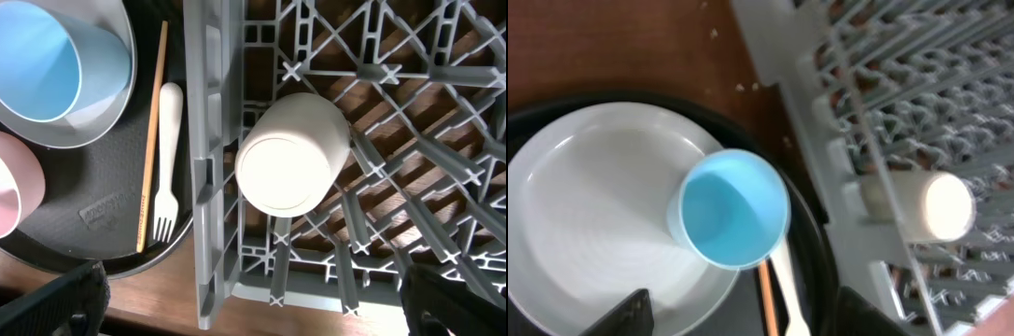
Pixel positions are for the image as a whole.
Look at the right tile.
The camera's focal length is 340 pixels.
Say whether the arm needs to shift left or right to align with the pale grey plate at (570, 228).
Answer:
left
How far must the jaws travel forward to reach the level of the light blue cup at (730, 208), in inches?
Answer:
7.2 inches
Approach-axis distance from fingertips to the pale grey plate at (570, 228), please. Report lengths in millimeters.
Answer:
144 millimeters
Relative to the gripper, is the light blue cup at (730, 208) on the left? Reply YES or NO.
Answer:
YES
